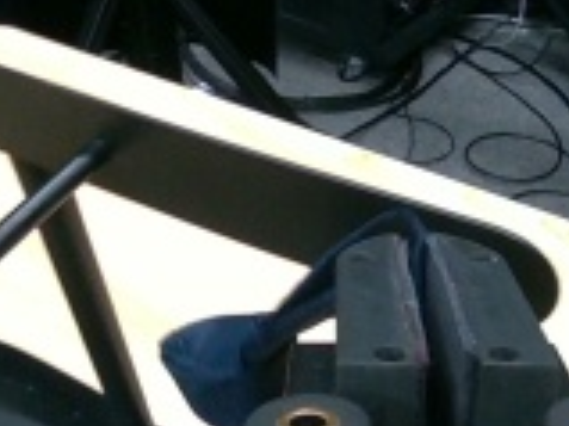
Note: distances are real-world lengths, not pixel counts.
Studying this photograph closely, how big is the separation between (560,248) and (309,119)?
1.294 m

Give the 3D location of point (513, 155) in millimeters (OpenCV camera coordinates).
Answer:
(459, -113, 1533)

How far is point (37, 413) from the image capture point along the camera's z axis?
33.0 cm

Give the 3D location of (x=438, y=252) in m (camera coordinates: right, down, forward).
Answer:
(0.021, 0.005, 0.103)

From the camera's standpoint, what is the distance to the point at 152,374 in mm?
347

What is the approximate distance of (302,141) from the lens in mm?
476

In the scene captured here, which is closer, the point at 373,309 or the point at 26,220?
the point at 373,309

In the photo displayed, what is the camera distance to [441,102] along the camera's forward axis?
5.550ft

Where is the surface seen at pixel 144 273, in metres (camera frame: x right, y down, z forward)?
(-0.069, 0.031, 0.397)

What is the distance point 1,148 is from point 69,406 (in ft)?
0.568

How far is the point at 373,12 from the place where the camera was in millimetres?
1580

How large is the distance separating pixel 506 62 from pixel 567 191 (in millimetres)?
476

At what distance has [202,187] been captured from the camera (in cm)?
15.1

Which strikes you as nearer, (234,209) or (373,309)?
(373,309)

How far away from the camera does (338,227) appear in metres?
0.135

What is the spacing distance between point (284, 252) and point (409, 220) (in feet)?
0.132

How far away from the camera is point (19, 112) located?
168 mm

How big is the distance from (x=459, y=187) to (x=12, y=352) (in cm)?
24.6

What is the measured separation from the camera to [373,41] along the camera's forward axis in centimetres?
162.1

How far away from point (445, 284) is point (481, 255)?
0.039ft
